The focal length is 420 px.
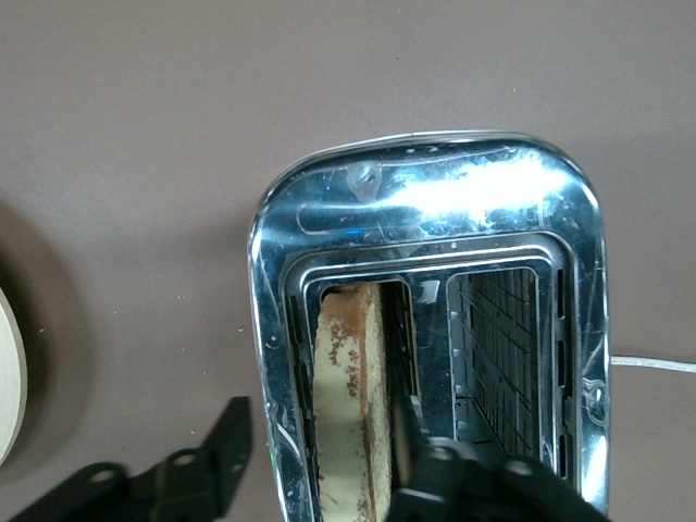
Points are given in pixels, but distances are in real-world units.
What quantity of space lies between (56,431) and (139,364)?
0.349 feet

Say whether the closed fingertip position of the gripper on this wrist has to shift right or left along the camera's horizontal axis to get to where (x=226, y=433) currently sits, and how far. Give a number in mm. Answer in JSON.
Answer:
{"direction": "left", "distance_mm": 28}

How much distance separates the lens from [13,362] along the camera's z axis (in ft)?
1.090

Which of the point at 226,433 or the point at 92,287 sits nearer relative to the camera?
the point at 226,433

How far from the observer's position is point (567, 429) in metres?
0.185

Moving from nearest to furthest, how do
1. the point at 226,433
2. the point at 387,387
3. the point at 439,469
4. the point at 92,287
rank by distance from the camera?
the point at 439,469, the point at 226,433, the point at 387,387, the point at 92,287

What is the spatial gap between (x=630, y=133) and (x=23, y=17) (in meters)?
0.483

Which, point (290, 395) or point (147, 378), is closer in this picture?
point (290, 395)

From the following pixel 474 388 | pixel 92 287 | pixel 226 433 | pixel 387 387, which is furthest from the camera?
pixel 92 287

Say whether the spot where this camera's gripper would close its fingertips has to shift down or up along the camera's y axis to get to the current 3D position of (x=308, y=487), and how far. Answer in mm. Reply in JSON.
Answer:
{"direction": "down", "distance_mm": 42}

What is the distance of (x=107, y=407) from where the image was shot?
14.91 inches

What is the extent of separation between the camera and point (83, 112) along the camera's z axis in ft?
1.102

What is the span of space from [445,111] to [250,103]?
0.154 meters

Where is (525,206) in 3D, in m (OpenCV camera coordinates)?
(0.068, -0.022, 0.163)

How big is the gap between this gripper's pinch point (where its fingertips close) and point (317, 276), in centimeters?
5.5

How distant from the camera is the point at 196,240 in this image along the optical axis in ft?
1.155

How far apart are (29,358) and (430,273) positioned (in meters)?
0.387

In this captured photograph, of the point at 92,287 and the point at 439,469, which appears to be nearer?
the point at 439,469

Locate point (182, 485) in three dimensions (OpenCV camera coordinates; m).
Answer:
(-0.041, 0.054, 0.101)

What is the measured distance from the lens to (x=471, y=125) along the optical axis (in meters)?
0.331

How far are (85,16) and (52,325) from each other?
25.6cm

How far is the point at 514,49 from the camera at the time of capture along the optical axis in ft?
1.054

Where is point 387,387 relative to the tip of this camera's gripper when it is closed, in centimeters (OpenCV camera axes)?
(2.8, 0.0, 3.7)

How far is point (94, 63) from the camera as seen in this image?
1.081ft

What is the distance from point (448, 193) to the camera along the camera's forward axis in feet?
0.533

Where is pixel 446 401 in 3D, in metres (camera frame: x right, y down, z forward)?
(0.041, 0.060, 0.181)

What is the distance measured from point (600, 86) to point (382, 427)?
313mm
